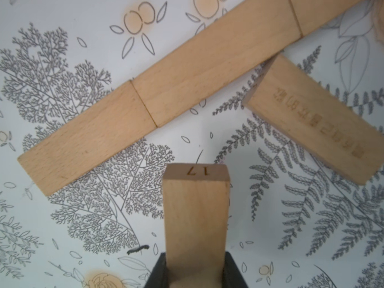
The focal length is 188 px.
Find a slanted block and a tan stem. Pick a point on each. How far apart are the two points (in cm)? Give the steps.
Slanted block: pixel (318, 116), depth ≈ 9.1 cm
Tan stem: pixel (183, 81), depth ≈ 8.8 cm
Gap in the image plane ≈ 6.7 cm
Depth gap = 9.1 - 8.8 = 0.3 cm
Straight-line distance = √(gap in the image plane² + depth gap²) = √(6.7² + 0.3²) = 6.7 cm
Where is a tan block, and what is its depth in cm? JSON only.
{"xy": [197, 213], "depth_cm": 7.3}
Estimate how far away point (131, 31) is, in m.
0.096
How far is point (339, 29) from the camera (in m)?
0.094
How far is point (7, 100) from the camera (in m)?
0.106
